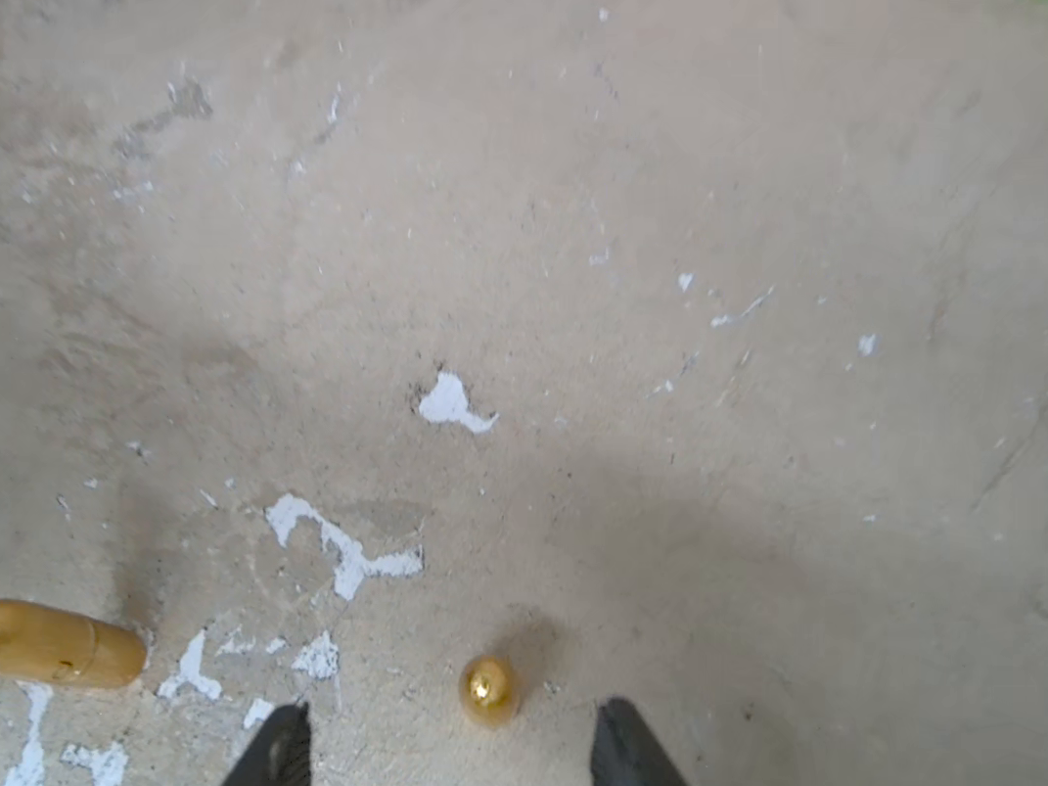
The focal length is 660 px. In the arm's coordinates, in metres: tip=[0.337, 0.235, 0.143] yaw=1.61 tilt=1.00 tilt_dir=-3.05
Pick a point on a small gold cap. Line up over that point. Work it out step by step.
Small gold cap: at (490, 690)
Where the gripper would land: (482, 765)
Error right in the image ~ 0.004 m
Error up in the image ~ 0.016 m
Image right, in the arm's axes = (cos(yaw), sin(yaw)) = (cos(1.61), sin(1.61)) = (-0.039, 0.999)
Image up, in the arm's axes = (-sin(yaw), cos(yaw)) = (-0.999, -0.039)
Move = error right * image right + error up * image up = 0.004 * (-0.039, 0.999) + 0.016 * (-0.999, -0.039) = (-0.016, 0.003) m
Target = tip + move = (0.337, 0.235) + (-0.016, 0.003) = (0.321, 0.238) m
Length of the move = sqrt((-0.016)**2 + 0.003**2) = 0.016 m
Lined up before moving (within 0.02 m)? 0.016 < 0.02, so yes
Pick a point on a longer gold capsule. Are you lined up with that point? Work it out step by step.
Longer gold capsule: at (45, 641)
Where the gripper would land: (482, 765)
Error right in the image ~ -0.118 m
Error up in the image ~ 0.026 m
Image right, in the arm's axes = (cos(yaw), sin(yaw)) = (cos(1.61), sin(1.61)) = (-0.039, 0.999)
Image up, in the arm's axes = (-sin(yaw), cos(yaw)) = (-0.999, -0.039)
Move = error right * image right + error up * image up = -0.118 * (-0.039, 0.999) + 0.026 * (-0.999, -0.039) = (-0.021, -0.119) m
Target = tip + move = (0.337, 0.235) + (-0.021, -0.119) = (0.316, 0.116) m
Length of the move = sqrt((-0.021)**2 + (-0.119)**2) = 0.121 m
Lined up (within 0.02 m)? 0.121 >= 0.02, so no
